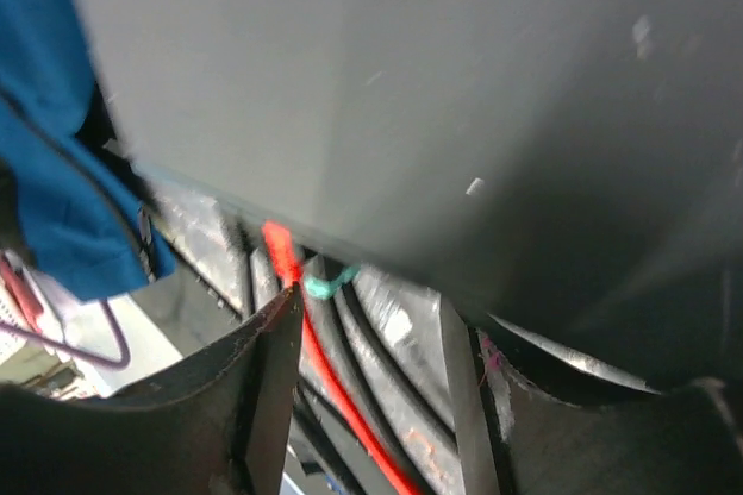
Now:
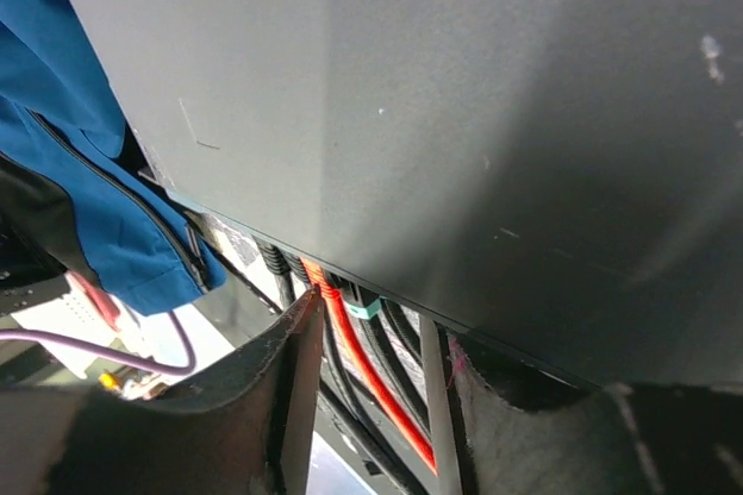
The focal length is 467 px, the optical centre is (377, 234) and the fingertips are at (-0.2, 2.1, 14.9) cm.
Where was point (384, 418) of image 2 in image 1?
[326, 411]
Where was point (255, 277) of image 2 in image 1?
[206, 270]
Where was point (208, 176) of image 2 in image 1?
[191, 143]
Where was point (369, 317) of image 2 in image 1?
[327, 297]
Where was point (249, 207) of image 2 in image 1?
[236, 177]
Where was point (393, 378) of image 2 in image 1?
[347, 366]
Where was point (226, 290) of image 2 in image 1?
[173, 282]
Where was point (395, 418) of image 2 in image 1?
[345, 409]
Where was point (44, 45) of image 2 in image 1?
[22, 6]
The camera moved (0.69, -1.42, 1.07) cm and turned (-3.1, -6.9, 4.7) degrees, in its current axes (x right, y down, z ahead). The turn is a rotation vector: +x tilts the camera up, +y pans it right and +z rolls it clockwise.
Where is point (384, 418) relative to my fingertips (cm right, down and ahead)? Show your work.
Match in image 1: (326, 411)
Lens distortion: small
With the camera's turn undone = (326, 411) rotated by (3.1, 6.9, -4.7) degrees = (396, 383)
Disparity in y = 383 − 418 = -35 px
Pixels from centre = 383 − 234 = 149 px
Depth = (focal length × move down − pixels from centre × move ahead) / disparity = (467 × (-1.42) − 149 × 1.07) / (-35) = (-663.14 − 159.43) / (-35) = -822.57 / (-35) = 23.5 cm
Right of the camera = (x − centre x) × depth / focal length = (384 − 377) × 23.5 / 467 = 0.4 cm
Down from the camera = (y − centre y) × depth / focal length = (418 − 234) × 23.5 / 467 = 9.3 cm
From the fingertips = (right, down, depth) − fingertips = (0.4, 9.3, 23.5) − (-0.2, 2.1, 14.9) = (0.6, 7.2, 8.6) cm
Between the fingers? no
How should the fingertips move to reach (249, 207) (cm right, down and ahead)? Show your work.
Match in image 1: (236, 177)
Lens distortion: small
With the camera's turn undone = (236, 177) rotated by (3.1, 6.9, -4.7) degrees = (290, 162)
Disparity in y = 162 − 207 = -45 px
Pixels from centre = 162 − 234 = -72 px
Depth = (focal length × move down − pixels from centre × move ahead) / disparity = (467 × (-1.42) − (-72) × 1.07) / (-45) = (-663.14 − (-77.04)) / (-45) = -586.1 / (-45) = 13.0 cm
Right of the camera = (x − centre x) × depth / focal length = (249 − 377) × 13.0 / 467 = -3.6 cm
Down from the camera = (y − centre y) × depth / focal length = (207 − 234) × 13.0 / 467 = -0.8 cm
From the fingertips = (right, down, depth) − fingertips = (-3.6, -0.8, 13.0) − (-0.2, 2.1, 14.9) = (-3.4, -2.9, -1.9) cm
Between the fingers? no
